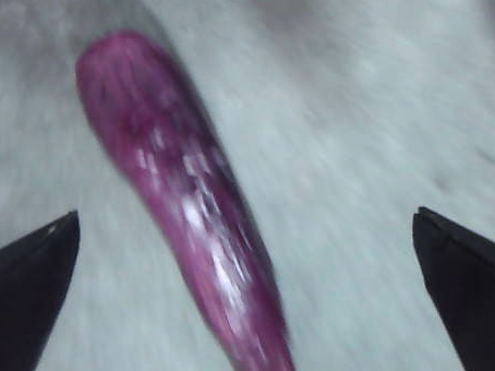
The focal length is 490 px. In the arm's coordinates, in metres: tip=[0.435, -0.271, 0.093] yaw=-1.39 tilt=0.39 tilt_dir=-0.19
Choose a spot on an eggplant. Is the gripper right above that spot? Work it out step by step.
Eggplant: at (179, 202)
Where the gripper would land: (228, 199)
Error right in the picture ≈ -0.018 m
Error up in the picture ≈ -0.001 m
Picture right, in the arm's axes = (cos(yaw), sin(yaw)) = (cos(-1.39), sin(-1.39)) = (0.180, -0.984)
Picture up, in the arm's axes = (-sin(yaw), cos(yaw)) = (0.984, 0.180)
Move = error right * picture right + error up * picture up = -0.018 * (0.180, -0.984) + (-0.001) * (0.984, 0.180) = (-0.004, 0.018) m
Goal = tip + move = (0.435, -0.271) + (-0.004, 0.018) = (0.431, -0.253) m
Length of the move = sqrt((-0.004)^2 + 0.018^2) = 0.018 m
Lined up (within 0.02 m)? 0.018 < 0.02, so yes
